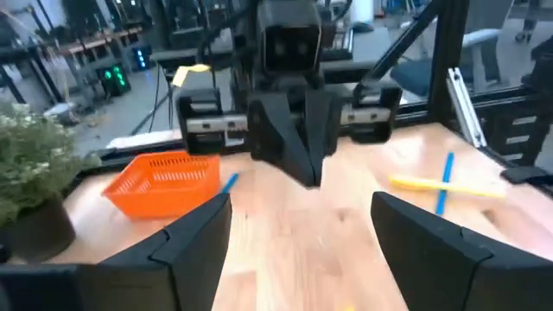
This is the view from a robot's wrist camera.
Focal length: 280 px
Q: what's the side-to-side gap from the fingers to the blue stick at (x=233, y=178)
Tell me briefly.
A: Best guess: 8.9 cm to the left.
Q: Along the direction of approach, how far does the blue stick at (x=233, y=178) lie ahead of the tips? Tell me briefly.
A: Around 34.6 cm to go.
Q: How far apart are the jaw tips and the blue pencil at (x=442, y=194)? Answer in a sentence.
A: It measures 34.0 cm.
